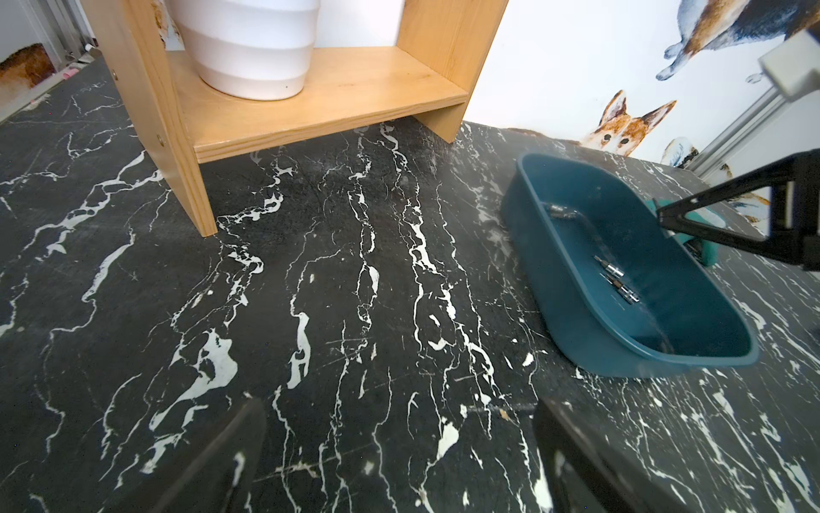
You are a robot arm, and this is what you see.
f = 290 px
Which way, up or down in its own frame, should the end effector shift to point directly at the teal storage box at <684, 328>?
down
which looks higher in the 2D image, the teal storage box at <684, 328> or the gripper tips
the teal storage box at <684, 328>
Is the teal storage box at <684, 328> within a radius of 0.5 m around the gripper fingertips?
yes
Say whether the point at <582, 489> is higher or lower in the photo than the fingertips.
lower
